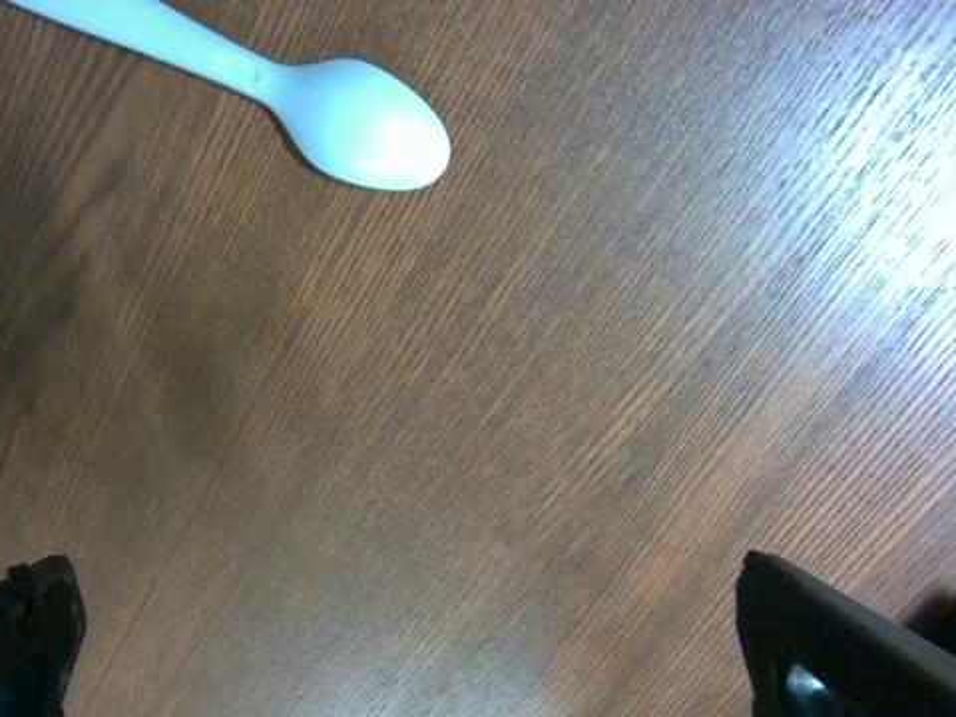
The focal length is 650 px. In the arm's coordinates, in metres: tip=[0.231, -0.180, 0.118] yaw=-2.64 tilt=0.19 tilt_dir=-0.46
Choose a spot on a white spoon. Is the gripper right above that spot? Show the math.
White spoon: pixel (365, 128)
Going straight down, the gripper lands at: (437, 358)
Error right in the image ≈ -0.022 m
Error up in the image ≈ 0.074 m
Image right, in the arm's axes = (cos(yaw), sin(yaw)) = (cos(-2.64), sin(-2.64)) = (-0.877, -0.481)
Image up, in the arm's axes = (-sin(yaw), cos(yaw)) = (0.481, -0.877)
Move = error right · image right + error up · image up = -0.022 · (-0.877, -0.481) + 0.074 · (0.481, -0.877) = (0.055, -0.054) m
New position = tip + move = (0.231, -0.180) + (0.055, -0.054) = (0.286, -0.234) m
Distance to move = √(0.055² + (-0.054)²) = 0.077 m
Lined up (within 0.02 m)? 0.077 ≥ 0.02, so no
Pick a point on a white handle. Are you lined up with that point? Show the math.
White handle: pixel (162, 32)
Going straight down, the gripper lands at: (437, 358)
Error right in the image ≈ -0.084 m
Error up in the image ≈ 0.102 m
Image right, in the arm's axes = (cos(yaw), sin(yaw)) = (cos(-2.64), sin(-2.64)) = (-0.877, -0.481)
Image up, in the arm's axes = (-sin(yaw), cos(yaw)) = (0.481, -0.877)
Move = error right · image right + error up · image up = -0.084 · (-0.877, -0.481) + 0.102 · (0.481, -0.877) = (0.123, -0.049) m
New position = tip + move = (0.231, -0.180) + (0.123, -0.049) = (0.354, -0.229) m
Distance to move = √(0.123² + (-0.049)²) = 0.132 m
Lined up (within 0.02 m)? 0.132 ≥ 0.02, so no
